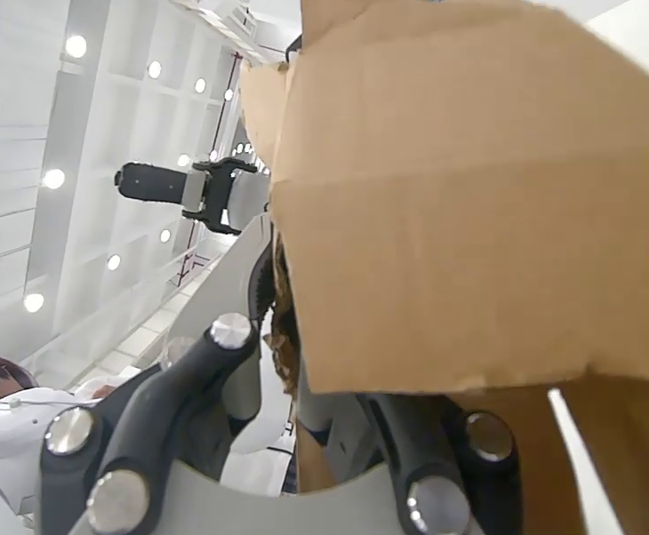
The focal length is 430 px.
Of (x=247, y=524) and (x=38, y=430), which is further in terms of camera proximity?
(x=38, y=430)

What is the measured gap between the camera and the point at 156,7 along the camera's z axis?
4487 mm

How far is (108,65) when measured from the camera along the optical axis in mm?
4211

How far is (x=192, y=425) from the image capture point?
0.077 m

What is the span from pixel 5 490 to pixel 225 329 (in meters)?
0.541

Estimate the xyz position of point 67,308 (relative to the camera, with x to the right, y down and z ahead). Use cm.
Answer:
(-310.5, 49.9, 501.1)

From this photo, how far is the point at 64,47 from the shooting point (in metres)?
3.827

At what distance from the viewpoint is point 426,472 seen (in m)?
0.069

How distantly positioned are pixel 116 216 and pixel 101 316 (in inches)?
54.67

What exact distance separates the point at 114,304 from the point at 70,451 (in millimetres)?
6372

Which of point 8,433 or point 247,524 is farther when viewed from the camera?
point 8,433

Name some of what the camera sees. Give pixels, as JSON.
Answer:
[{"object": "carton", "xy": [524, 223]}]

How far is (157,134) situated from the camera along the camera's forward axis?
5424 mm

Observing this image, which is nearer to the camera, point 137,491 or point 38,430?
point 137,491

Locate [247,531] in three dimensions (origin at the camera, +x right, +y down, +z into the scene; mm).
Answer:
(-11, 36, 61)

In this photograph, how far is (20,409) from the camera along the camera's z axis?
1.671 ft

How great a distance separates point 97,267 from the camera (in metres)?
5.234
